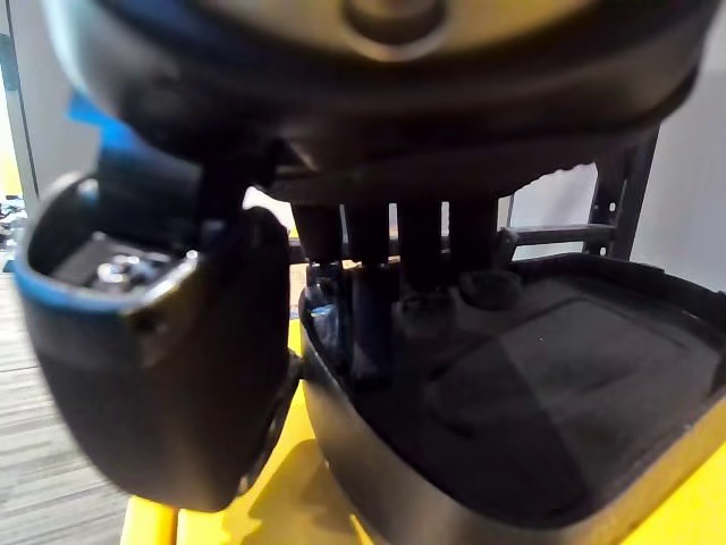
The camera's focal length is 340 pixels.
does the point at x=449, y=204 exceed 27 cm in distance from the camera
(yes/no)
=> No.
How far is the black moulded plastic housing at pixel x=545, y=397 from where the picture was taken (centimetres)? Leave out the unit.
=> 12
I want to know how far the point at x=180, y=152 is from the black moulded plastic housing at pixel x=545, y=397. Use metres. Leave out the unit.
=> 0.13
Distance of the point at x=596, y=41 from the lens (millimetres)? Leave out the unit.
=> 43
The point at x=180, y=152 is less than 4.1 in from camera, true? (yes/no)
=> Yes.
